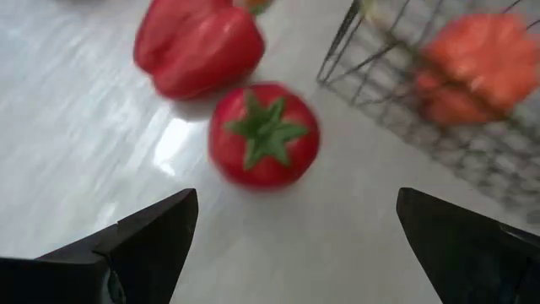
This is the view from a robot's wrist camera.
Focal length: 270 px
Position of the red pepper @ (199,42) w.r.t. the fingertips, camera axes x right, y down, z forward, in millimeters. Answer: (-49, -79, 36)
